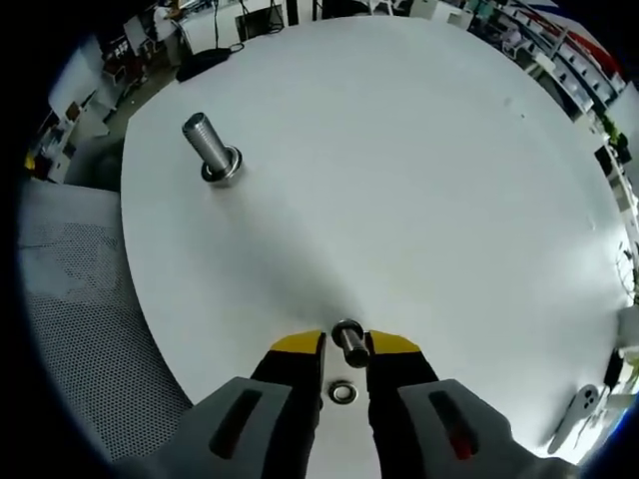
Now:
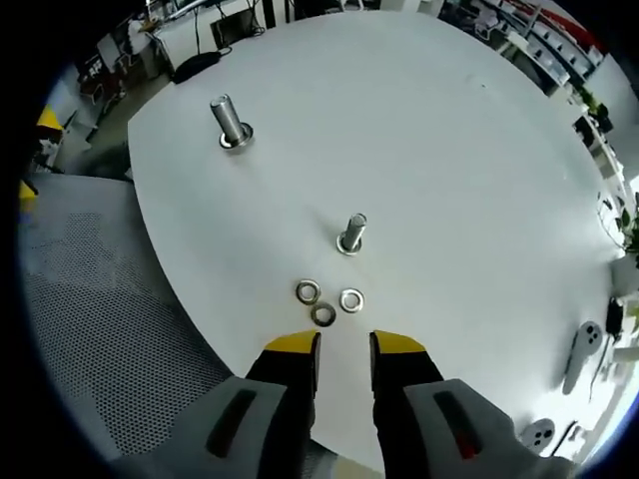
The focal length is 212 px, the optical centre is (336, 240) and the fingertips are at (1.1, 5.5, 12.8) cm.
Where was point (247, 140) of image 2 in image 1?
[234, 169]
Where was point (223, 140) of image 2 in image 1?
[207, 169]
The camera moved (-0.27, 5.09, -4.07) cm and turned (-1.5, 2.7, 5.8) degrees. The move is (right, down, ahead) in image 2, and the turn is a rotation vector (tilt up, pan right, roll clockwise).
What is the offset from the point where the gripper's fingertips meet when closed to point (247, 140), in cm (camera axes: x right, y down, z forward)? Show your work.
Same point in image 1: (234, 169)
Lens distortion: too large to triangulate
Depth ≈ 18.0 cm
Right of the camera ≈ -8.9 cm
Down from the camera ≈ -10.0 cm
Offset = (right, down, depth) - fingertips = (-8.9, -10.0, 18.0) - (1.1, 5.5, 12.8) = (-10.0, -15.5, 5.2) cm
Between the fingers? no
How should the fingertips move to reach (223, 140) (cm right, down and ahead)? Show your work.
Same point in image 1: (207, 169)
Lens distortion: large, but it mostly cancels out here
Without the rotation = (207, 169) rotated by (1.5, -2.7, -5.8) degrees = (185, 175)
Disparity in x = 185 - 223 = -38 px
Pixels from centre = 185 - 336 = -151 px
Depth = (focal length × move right - pixels from centre × move ahead) / disparity = (212 × (-0.27) - (-151) × (-4.07)) / (-38) = (-57.24 - 614.57) / (-38) = -671.81 / (-38) = 17.7 cm
Right of the camera ≈ -11.7 cm
Down from the camera ≈ -10.3 cm
Offset = (right, down, depth) - fingertips = (-11.7, -10.3, 17.7) - (1.1, 5.5, 12.8) = (-12.8, -15.8, 4.9) cm
Between the fingers? no
